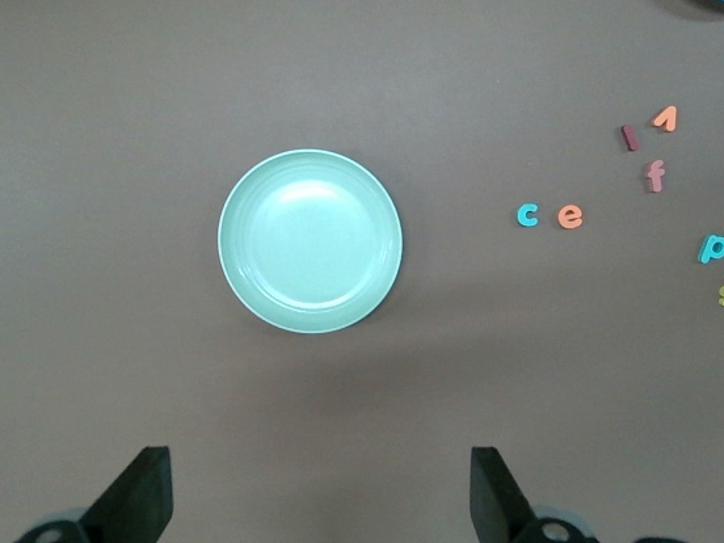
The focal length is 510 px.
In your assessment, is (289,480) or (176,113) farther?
(289,480)

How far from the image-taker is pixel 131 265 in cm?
57.5

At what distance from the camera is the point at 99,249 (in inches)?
22.54

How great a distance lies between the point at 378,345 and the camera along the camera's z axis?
0.582 meters

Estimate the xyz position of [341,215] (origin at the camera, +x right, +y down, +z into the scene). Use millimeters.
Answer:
(-22, -61, 552)

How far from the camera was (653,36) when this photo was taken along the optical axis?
52.1 cm

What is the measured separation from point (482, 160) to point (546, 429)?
0.318m

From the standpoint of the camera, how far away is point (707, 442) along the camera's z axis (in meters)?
0.591

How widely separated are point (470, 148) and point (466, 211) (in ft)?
0.221

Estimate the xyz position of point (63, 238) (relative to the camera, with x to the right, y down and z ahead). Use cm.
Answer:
(-34.1, -3.8, 57.1)

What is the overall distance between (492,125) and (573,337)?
0.253m

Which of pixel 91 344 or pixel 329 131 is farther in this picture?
pixel 91 344

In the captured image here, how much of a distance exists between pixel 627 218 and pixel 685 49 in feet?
0.592

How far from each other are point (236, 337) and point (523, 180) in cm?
36.6

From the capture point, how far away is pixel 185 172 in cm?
55.6

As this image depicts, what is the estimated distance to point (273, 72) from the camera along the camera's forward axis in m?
0.536

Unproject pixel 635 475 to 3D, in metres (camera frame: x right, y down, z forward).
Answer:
(0.321, 0.240, 0.600)

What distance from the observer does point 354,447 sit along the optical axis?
1.980 ft

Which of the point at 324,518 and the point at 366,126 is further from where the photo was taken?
the point at 324,518

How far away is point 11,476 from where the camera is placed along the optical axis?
0.623 m

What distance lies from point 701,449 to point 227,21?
2.346ft
